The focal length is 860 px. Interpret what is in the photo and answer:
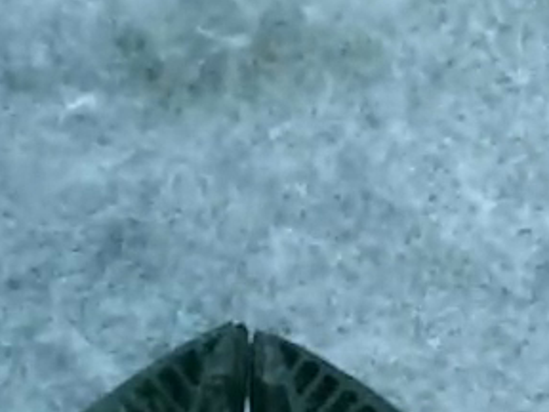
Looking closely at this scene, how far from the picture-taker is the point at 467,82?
0.141 meters

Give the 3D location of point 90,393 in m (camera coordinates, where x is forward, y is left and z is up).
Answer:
(0.136, 0.029, -0.029)

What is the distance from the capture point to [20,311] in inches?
5.44

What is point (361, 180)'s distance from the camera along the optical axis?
140mm

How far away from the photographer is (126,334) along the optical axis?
13.7cm

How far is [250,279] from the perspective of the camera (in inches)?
5.43

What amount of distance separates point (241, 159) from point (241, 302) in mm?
23

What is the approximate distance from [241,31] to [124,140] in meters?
0.026

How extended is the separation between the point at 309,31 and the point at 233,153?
24 millimetres

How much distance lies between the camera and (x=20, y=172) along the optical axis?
5.55 inches

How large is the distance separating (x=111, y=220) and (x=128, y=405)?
0.040 meters

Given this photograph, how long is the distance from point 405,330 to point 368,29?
50 mm

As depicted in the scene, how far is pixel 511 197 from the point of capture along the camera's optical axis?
0.139 meters

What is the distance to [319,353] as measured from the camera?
13.6cm

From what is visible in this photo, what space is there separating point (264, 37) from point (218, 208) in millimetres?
30

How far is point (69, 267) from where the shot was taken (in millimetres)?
139

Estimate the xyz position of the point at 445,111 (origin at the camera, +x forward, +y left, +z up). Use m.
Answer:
(0.141, -0.028, 0.016)

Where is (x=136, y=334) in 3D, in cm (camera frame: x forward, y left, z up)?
(13.7, 2.2, -2.0)
